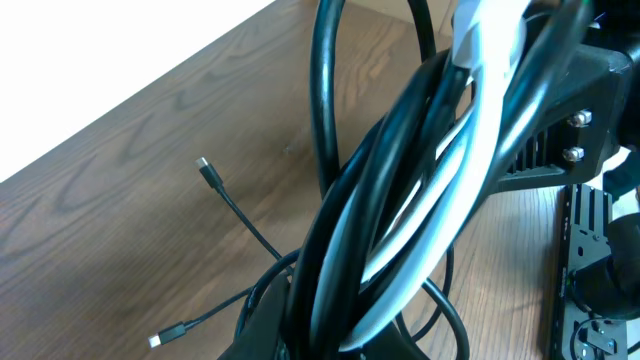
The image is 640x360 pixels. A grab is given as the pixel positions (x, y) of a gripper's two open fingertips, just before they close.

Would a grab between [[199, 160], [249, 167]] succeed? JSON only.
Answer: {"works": false, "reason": "slips"}

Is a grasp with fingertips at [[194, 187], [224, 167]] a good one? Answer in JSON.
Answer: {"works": true}

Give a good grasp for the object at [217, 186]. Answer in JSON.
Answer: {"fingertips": [[191, 189], [231, 171]]}

